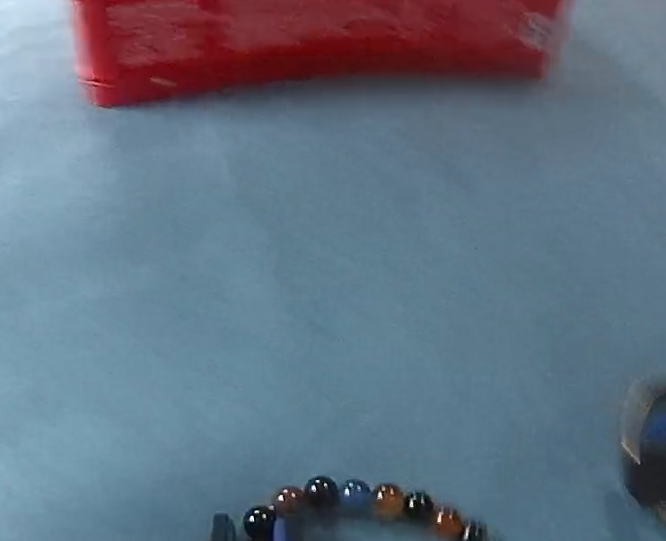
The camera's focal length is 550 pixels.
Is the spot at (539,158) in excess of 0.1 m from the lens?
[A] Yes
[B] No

[A] Yes

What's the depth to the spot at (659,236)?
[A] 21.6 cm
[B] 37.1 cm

[A] 21.6 cm

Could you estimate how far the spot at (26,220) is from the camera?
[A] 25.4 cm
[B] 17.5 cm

[B] 17.5 cm

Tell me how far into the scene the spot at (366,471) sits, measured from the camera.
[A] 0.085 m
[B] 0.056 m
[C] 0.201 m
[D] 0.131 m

[D] 0.131 m

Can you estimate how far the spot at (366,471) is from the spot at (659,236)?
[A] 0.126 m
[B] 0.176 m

[B] 0.176 m

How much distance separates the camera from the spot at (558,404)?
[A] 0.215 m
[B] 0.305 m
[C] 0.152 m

[C] 0.152 m

